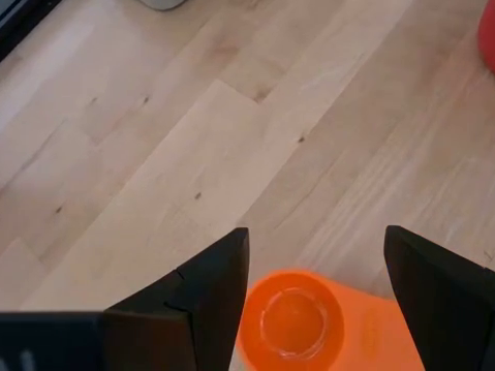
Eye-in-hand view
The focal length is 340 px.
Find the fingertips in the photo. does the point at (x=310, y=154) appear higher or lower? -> Higher.
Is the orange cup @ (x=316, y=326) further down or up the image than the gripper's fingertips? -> Down.
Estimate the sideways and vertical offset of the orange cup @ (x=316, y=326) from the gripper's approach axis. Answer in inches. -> Right: 0.2 in; down: 3.3 in.
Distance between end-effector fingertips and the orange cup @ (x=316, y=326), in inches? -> 4.0 in.
